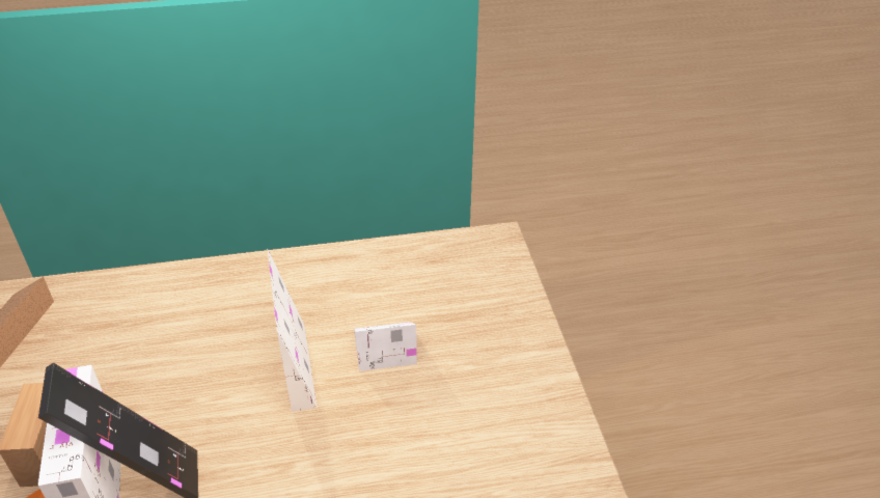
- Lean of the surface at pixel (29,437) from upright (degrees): 90
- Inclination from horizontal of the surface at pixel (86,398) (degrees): 60
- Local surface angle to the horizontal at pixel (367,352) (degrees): 90
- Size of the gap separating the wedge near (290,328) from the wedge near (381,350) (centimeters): 5.2
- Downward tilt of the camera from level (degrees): 42
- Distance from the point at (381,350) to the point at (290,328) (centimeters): 10.4
